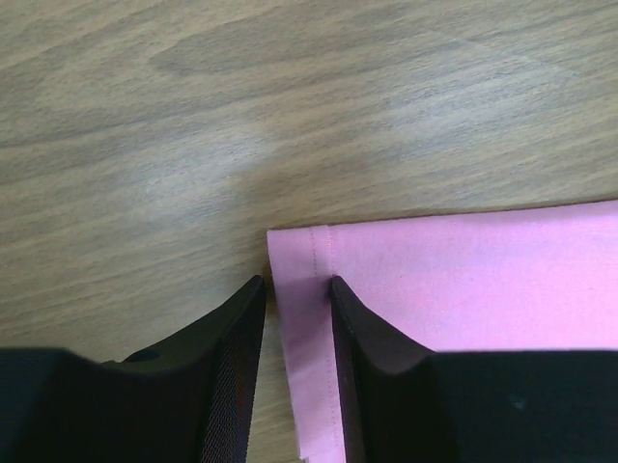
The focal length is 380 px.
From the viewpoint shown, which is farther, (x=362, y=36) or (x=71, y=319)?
(x=71, y=319)

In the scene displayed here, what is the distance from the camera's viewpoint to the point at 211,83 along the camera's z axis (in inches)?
5.24

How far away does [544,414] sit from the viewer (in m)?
0.03

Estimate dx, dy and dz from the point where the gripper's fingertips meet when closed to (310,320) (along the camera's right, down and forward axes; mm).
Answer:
(5, 18, 6)

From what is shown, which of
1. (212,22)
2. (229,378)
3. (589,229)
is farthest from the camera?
(589,229)

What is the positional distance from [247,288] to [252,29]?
0.09 metres

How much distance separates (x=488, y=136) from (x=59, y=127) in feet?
0.52

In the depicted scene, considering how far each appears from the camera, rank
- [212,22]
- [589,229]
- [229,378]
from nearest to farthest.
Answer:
[229,378], [212,22], [589,229]

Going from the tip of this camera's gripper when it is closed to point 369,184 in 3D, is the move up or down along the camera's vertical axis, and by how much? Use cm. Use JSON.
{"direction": "up", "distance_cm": 3.6}

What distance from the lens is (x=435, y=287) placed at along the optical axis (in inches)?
6.10

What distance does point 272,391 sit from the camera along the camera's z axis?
0.17 m

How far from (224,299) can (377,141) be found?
87 millimetres

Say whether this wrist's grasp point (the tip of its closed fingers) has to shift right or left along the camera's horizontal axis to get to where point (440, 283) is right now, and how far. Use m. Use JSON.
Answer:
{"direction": "right", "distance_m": 0.059}

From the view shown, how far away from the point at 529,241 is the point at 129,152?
6.24 inches

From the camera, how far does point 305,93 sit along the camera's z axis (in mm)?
135

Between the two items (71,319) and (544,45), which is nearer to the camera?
(544,45)

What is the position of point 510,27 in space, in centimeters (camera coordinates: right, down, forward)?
(7.0, -7.4, 13.2)

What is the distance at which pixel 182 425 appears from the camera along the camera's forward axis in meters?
0.06

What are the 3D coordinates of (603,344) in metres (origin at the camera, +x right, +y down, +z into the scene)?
(0.130, 0.048, 0.166)

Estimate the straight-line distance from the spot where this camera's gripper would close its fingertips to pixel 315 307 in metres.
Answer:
0.01

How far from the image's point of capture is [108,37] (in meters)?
0.13

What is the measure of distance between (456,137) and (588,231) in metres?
0.07

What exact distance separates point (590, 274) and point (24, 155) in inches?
8.92

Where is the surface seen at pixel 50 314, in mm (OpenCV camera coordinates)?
(-108, 32, 154)

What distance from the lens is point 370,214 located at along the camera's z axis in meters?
0.15

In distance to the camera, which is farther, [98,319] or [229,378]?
[98,319]

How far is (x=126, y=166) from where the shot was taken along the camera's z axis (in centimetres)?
13.9
